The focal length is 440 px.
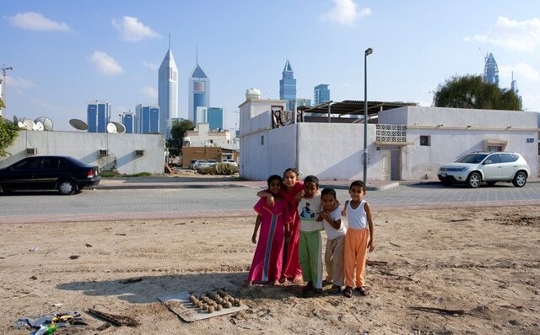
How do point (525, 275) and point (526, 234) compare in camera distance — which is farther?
point (526, 234)

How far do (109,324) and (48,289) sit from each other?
1.39m

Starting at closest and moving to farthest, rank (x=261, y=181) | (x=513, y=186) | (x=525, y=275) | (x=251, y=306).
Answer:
(x=251, y=306), (x=525, y=275), (x=513, y=186), (x=261, y=181)

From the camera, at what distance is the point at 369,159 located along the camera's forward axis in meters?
24.0

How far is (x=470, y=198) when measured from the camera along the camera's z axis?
14.6 meters

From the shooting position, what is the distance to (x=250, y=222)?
9.42m

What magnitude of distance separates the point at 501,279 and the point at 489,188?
15281 mm

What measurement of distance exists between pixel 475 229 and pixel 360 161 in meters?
15.2

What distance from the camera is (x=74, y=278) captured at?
16.8 ft

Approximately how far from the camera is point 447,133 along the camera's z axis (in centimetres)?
2519

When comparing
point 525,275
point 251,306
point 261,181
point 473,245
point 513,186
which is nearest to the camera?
point 251,306

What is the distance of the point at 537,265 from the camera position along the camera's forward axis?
5941mm

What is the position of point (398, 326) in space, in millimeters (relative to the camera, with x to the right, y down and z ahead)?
(1106, 1371, 3818)

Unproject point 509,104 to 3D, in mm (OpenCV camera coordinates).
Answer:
(24503, -6482, 45500)

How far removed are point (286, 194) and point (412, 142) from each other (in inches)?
840

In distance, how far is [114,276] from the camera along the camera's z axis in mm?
5258

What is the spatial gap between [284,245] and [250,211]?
624 centimetres

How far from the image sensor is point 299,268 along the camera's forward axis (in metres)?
5.06

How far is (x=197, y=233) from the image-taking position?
26.5ft

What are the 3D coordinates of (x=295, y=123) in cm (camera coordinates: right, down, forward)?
(133, -227, 2302)

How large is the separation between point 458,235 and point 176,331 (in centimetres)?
613

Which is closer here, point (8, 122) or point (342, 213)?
point (342, 213)

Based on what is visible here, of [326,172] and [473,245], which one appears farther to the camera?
[326,172]
